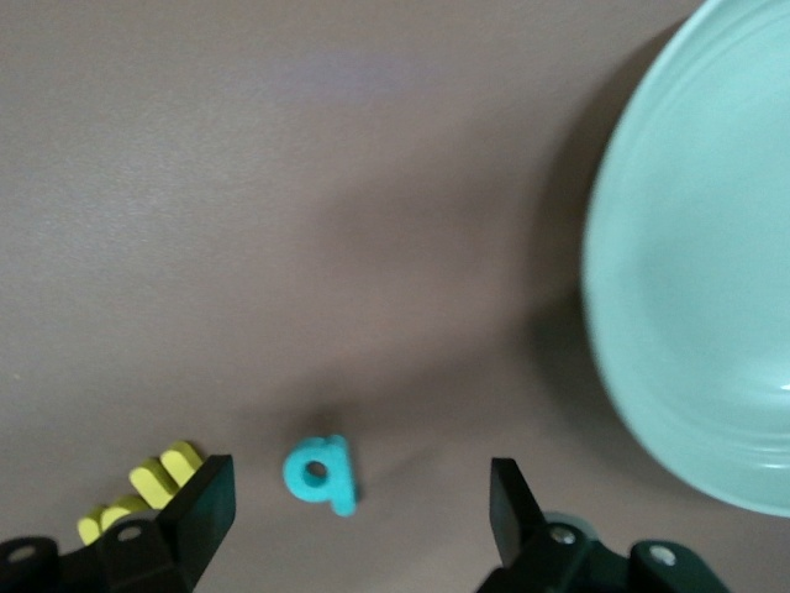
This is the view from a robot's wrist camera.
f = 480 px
Operator: Measure how far the blue plate at pixel (686, 240) sits above or below the gripper's centerline in the wrist view. Report lengths in centimeters.
Robot: 8 centimetres up in the tool frame.
Operator: How far left/right must the TCP travel to sit in line with the blue plate at pixel (686, 240), in centimeters?
Robot: Close to 12 centimetres to the right.
